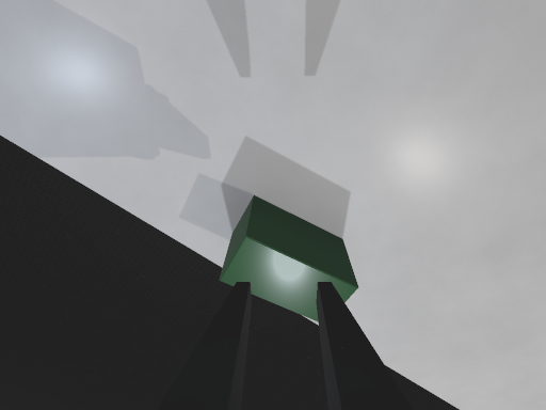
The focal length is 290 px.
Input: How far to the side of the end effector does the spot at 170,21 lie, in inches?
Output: Just about 2.7 in left.
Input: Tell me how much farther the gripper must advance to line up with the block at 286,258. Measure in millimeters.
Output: I'd say 47 mm.
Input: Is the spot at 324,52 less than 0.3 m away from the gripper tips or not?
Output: Yes.
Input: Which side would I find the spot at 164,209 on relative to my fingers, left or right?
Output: That's left.
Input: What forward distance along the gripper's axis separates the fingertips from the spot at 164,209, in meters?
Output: 0.105 m in the pointing direction.
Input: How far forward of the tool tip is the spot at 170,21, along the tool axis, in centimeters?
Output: Looks like 10.6 cm.
